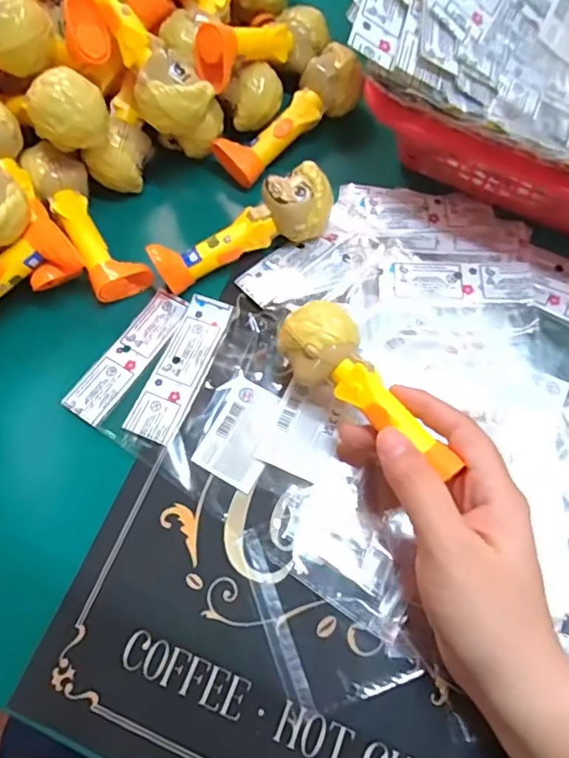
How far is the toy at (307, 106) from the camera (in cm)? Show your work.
Edges: (227, 173), (359, 60)
Physical span ≈ 12.2 cm
Span in the image = √((359 - 227)² + (173 - 60)²) = 174 px
Focal length ≈ 530 px
Distance = focal length × physical span / span in the image = 530 × 12.2 / 174 = 37.2 cm
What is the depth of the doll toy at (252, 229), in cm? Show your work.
Edges: (151, 262), (331, 188)
Physical span ≈ 12.7 cm
Span in the image = √((331 - 151)² + (262 - 188)²) = 195 px
Distance = focal length × physical span / span in the image = 530 × 12.7 / 195 = 34.5 cm
